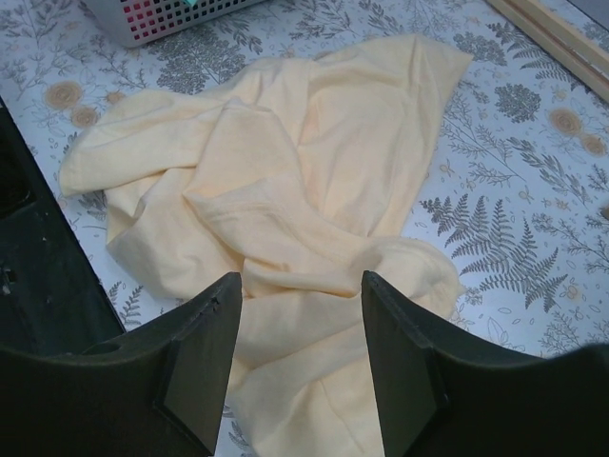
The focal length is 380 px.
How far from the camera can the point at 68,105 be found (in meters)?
0.401

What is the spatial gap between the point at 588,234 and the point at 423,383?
41.4 centimetres

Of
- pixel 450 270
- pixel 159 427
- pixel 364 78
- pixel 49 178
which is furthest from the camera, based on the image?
pixel 364 78

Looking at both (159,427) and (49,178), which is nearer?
(159,427)

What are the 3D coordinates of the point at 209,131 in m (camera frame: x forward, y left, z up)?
(0.336, 0.086, 0.091)

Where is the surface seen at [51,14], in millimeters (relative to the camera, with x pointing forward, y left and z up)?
(450, 308, 265)

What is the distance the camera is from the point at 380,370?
0.113m

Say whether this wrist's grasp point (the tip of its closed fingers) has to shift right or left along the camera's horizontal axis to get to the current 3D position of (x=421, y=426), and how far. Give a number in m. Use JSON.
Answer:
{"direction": "right", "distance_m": 0.024}

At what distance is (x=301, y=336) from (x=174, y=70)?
344 millimetres

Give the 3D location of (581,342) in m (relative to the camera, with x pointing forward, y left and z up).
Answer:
(0.339, -0.254, -0.100)

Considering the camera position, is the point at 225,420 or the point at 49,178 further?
the point at 49,178

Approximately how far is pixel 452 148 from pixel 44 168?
1.403 ft

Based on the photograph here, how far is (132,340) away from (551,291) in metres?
0.390

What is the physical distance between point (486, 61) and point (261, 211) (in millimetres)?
374

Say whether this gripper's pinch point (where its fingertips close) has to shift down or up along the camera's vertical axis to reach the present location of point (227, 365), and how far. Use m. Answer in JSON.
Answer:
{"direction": "down", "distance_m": 0.024}

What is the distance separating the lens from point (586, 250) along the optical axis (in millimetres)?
376

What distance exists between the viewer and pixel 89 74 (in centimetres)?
41.9

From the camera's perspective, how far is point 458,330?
0.088 m

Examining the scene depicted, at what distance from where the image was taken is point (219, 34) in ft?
1.496

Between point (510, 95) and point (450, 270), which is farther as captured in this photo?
point (510, 95)

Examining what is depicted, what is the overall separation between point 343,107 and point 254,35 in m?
0.165

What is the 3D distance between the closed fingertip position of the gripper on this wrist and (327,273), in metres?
0.133

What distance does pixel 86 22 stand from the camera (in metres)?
0.449

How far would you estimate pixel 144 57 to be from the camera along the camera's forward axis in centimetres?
43.3

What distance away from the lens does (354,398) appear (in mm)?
268

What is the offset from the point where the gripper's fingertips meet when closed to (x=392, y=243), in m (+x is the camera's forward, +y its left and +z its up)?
(0.129, -0.067, 0.011)

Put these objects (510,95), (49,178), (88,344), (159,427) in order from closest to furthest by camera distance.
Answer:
1. (159,427)
2. (88,344)
3. (49,178)
4. (510,95)
